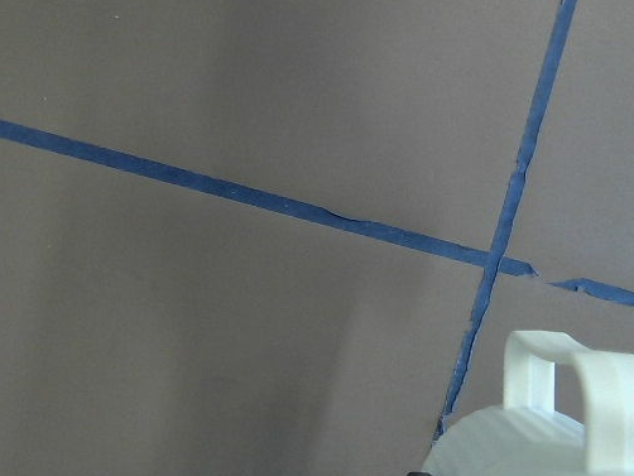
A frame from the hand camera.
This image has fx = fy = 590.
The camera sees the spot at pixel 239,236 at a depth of 35.5 centimeters.
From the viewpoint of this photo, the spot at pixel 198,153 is 34.9 centimeters away.
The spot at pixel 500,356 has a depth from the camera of 37.2 centimeters.
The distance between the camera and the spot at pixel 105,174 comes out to 34.8 centimeters.
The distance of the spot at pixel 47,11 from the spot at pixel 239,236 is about 16.4 centimeters.
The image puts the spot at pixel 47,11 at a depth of 33.7 centimeters.
